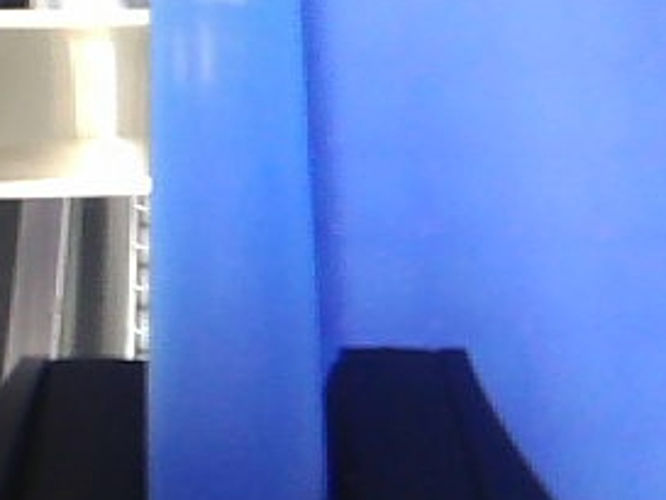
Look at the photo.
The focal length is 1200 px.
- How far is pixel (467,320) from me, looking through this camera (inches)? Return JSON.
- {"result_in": 11.5}
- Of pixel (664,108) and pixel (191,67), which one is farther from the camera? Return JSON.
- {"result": "pixel (664,108)"}
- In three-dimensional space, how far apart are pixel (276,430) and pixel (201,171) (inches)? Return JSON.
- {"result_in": 1.0}
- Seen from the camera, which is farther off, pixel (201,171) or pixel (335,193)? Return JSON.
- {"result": "pixel (335,193)"}
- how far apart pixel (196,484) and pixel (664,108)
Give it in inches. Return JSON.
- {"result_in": 9.6}
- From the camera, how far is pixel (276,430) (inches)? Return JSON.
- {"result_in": 3.9}
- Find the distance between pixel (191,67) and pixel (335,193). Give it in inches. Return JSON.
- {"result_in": 7.1}
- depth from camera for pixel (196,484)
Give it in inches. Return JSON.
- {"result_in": 3.7}
